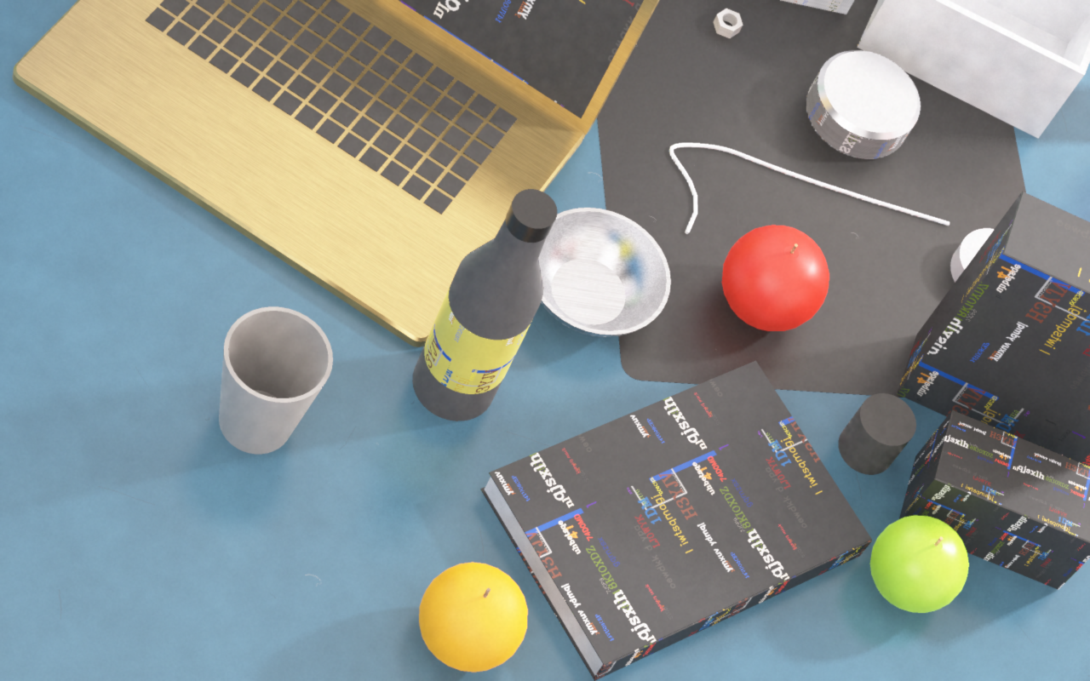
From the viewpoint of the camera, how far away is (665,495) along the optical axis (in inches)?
73.15

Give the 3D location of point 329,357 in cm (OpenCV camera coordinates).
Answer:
(-14.3, 1.1, 176.6)

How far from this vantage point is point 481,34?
200.8cm

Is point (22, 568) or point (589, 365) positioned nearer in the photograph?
point (22, 568)

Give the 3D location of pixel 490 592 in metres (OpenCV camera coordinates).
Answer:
(-0.035, 0.164, 1.740)

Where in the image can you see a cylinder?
(877, 433)

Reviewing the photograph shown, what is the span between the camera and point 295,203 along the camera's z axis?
191.9 cm

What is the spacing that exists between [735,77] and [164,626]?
66.3 cm

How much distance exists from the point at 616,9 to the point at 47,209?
0.434 metres

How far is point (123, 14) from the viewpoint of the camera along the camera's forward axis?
1.964 meters

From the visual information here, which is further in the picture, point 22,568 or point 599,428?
point 599,428

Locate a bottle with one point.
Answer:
(485, 314)

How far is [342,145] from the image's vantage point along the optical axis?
1.953m

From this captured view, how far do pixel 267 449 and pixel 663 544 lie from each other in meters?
0.279

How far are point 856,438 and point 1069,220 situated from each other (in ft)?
0.722

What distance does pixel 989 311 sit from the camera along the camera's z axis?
1.870 m

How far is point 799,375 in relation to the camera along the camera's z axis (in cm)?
197.0

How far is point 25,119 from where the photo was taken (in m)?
1.911
